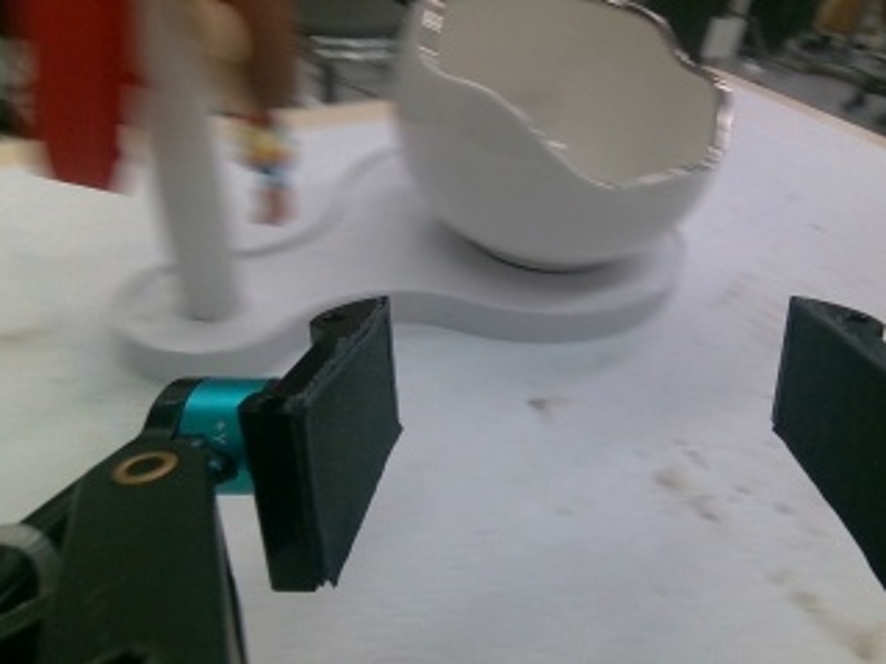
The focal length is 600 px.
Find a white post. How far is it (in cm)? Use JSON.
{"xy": [195, 206], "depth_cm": 17.6}
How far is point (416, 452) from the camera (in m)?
0.185
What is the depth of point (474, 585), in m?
0.154
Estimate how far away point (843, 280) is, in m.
0.338
